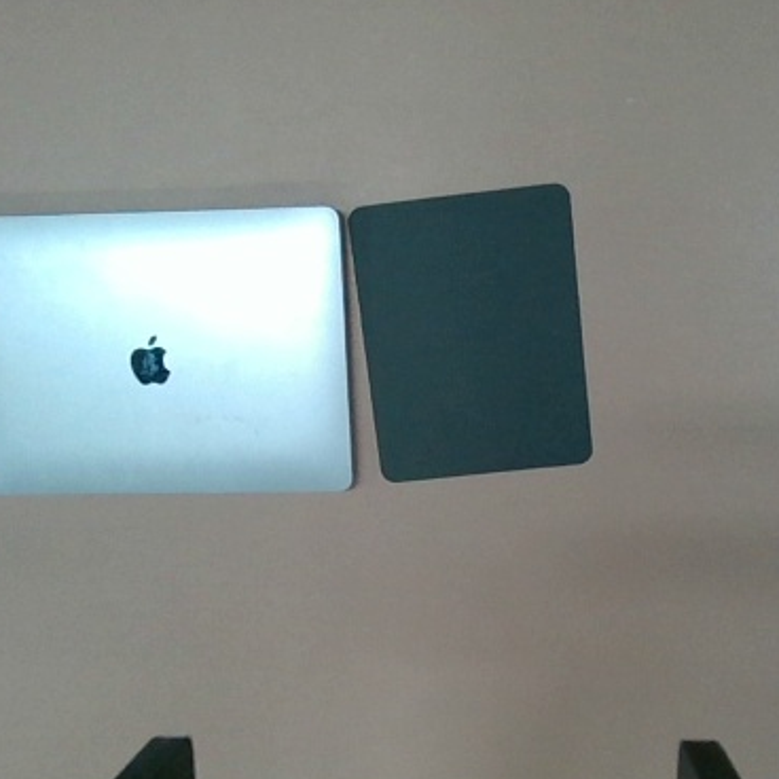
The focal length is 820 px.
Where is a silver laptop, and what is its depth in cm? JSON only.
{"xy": [145, 352], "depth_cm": 62.3}
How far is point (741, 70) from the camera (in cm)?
57.9
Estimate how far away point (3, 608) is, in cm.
67.3
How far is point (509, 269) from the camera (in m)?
0.609
